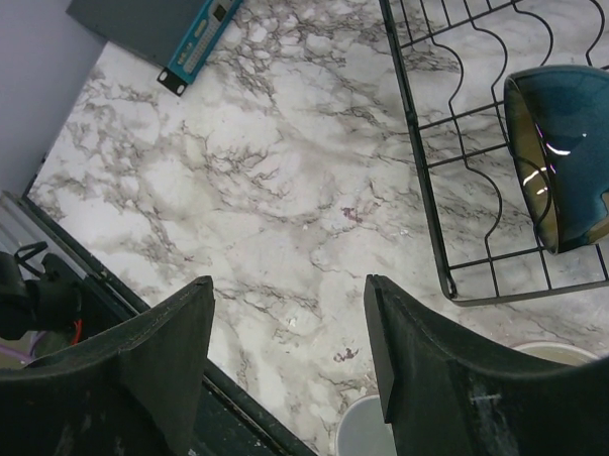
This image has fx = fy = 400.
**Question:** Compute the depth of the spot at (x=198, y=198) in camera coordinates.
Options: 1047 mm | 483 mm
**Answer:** 483 mm

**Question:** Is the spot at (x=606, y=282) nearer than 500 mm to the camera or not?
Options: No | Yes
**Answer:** Yes

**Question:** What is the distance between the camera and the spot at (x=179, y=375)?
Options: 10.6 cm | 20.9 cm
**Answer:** 10.6 cm

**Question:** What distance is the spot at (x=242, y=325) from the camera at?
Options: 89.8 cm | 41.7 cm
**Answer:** 41.7 cm

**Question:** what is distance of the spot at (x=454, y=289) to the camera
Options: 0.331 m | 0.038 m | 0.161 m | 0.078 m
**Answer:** 0.331 m

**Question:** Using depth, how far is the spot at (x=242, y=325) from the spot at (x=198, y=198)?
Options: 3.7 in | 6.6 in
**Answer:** 6.6 in

